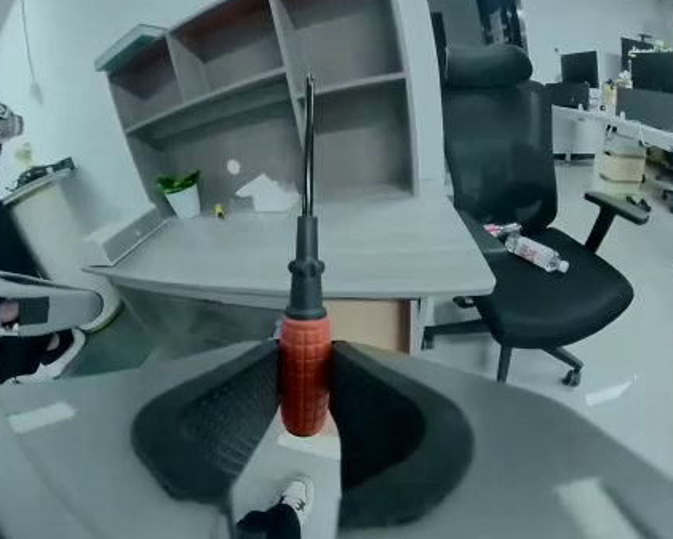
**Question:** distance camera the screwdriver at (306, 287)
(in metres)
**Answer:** 0.106 metres.

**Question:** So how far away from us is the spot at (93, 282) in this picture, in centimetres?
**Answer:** 84.6 centimetres.

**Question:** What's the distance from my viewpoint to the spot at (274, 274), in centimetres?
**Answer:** 40.2 centimetres.

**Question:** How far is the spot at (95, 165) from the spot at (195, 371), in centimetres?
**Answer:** 143.0 centimetres.

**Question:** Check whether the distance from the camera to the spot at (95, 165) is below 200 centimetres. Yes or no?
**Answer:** Yes.

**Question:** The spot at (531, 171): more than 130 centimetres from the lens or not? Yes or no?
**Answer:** No.

